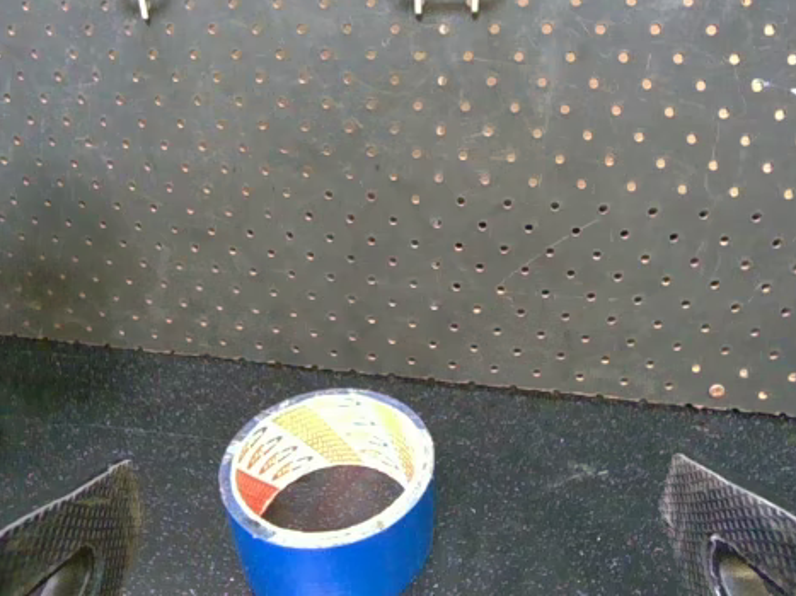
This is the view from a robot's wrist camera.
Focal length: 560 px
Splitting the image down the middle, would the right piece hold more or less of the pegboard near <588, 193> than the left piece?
More.
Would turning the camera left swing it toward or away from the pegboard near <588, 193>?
Away from.
